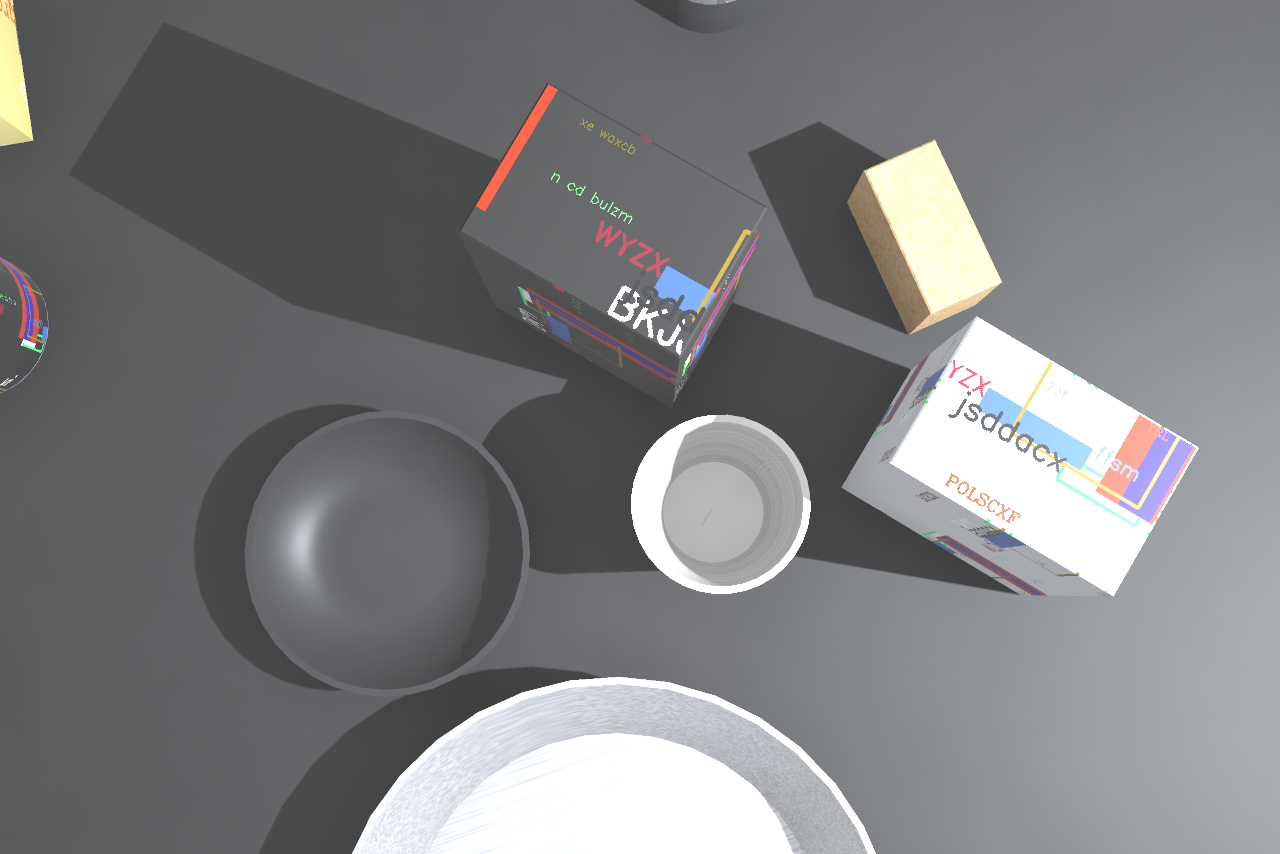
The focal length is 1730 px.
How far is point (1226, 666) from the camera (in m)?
0.782
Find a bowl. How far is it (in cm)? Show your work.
Position in the image: (387, 553)
Edge pixels: (245, 554), (529, 554)
Size in pixels = 529 - 245 = 284 px
Actual size ≈ 12.5 cm
Distance from the camera = focal length · actual size / size in pixels = 1730 · 12.5 / 284 = 76.1 cm
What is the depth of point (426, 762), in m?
0.735
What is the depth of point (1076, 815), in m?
0.776
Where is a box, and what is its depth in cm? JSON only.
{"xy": [1020, 466], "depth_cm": 63.5}
